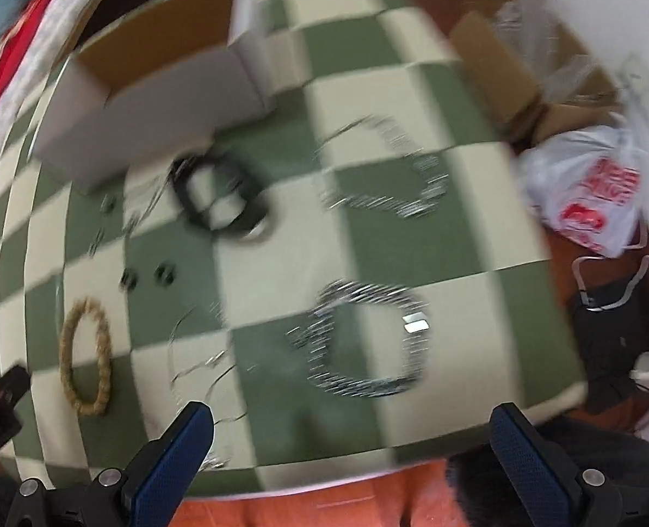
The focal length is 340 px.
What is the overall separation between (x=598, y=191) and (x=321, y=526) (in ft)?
2.753

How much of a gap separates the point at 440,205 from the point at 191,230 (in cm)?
15.6

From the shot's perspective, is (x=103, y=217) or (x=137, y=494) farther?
(x=103, y=217)

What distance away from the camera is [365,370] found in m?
0.171

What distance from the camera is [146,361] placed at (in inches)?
7.54

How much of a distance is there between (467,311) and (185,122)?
21.9 centimetres

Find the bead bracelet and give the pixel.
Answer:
(85, 356)

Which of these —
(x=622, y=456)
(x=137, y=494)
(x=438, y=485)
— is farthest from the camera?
(x=438, y=485)

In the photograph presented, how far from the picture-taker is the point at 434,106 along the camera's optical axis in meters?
0.205

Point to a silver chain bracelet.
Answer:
(364, 342)

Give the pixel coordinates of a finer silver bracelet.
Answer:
[385, 173]

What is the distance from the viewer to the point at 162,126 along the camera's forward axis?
203 millimetres

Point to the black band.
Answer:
(220, 195)

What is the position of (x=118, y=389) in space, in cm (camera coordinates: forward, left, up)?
(19.0, 14.7, -8.2)

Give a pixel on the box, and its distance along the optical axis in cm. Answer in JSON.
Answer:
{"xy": [162, 98], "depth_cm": 17.8}

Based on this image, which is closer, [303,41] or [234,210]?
[234,210]

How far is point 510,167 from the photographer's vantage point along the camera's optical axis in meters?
0.188

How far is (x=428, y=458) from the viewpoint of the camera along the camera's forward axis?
0.155 meters

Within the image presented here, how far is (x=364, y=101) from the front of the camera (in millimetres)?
213

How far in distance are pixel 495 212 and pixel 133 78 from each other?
13.46 inches

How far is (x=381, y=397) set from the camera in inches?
6.54

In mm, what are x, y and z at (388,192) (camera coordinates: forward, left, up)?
(194, -37, 42)
